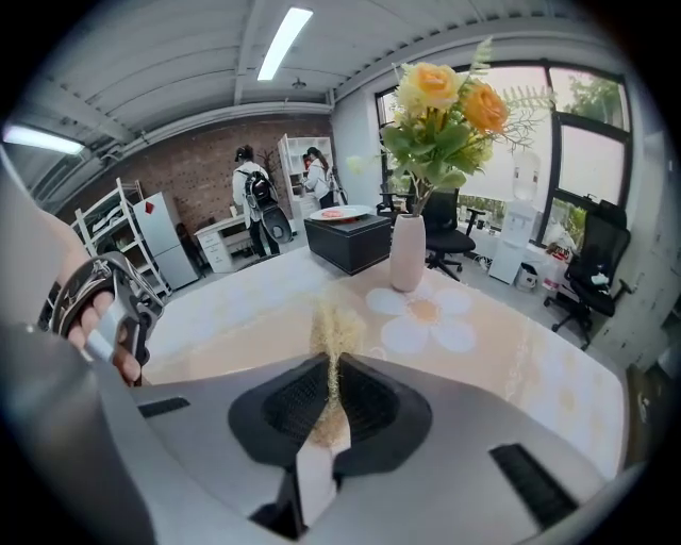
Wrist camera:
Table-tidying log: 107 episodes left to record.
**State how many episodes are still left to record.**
There are 107 episodes left to record.

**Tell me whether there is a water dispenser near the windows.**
Yes, there is.

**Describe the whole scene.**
A table with a pale, flower-patterned cloth holds a vase of yellow and orange flowers and a black box with a plate on top. Behind it is a room with a brick wall, shelves, a fridge, black office chairs and two people standing. A gripper in the foreground holds something with tan bristles, and a hand grips another device at the left.

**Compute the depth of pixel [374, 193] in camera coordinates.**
Roughly 2.69 m from the viewpoint.

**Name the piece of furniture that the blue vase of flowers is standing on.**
The vase is pale pink, not blue; it's on a table.

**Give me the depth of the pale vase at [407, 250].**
Maybe 0.23 m.

